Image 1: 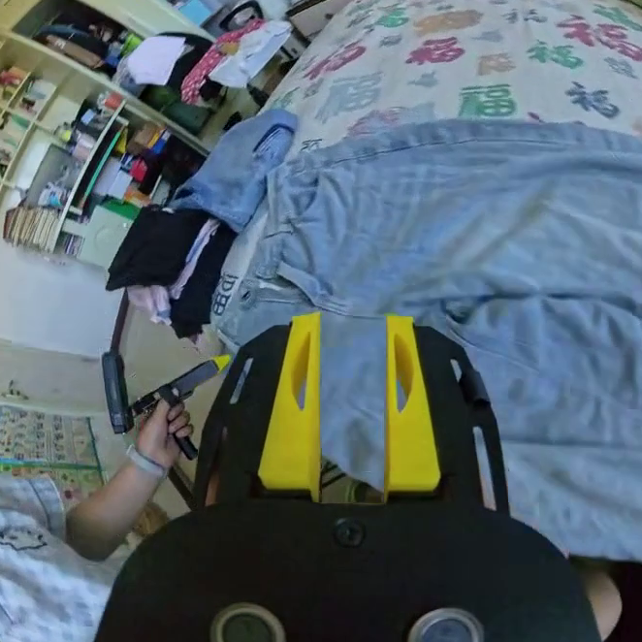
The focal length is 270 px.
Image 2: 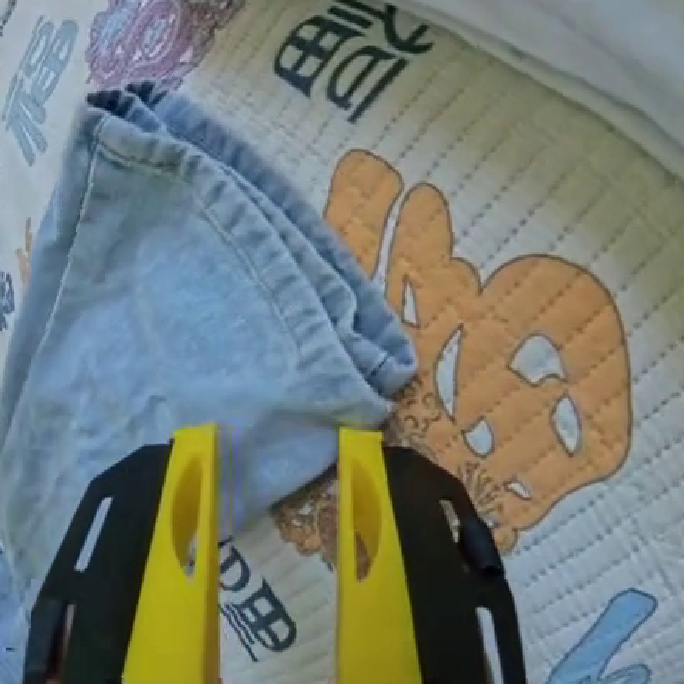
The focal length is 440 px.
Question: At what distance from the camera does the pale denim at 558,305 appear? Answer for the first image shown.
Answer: 194 millimetres

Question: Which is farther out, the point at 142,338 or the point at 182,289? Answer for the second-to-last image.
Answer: the point at 142,338

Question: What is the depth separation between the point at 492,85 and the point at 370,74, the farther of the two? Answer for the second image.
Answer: 23 millimetres

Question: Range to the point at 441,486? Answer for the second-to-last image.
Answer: 56 millimetres

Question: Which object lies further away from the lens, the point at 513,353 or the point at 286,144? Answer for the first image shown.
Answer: the point at 286,144

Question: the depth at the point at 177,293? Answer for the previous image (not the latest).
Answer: 534 millimetres

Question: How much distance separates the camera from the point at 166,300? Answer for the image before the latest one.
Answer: 507 millimetres

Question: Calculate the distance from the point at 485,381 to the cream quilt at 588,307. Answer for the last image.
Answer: 47 millimetres

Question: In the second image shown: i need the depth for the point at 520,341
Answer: 156 millimetres

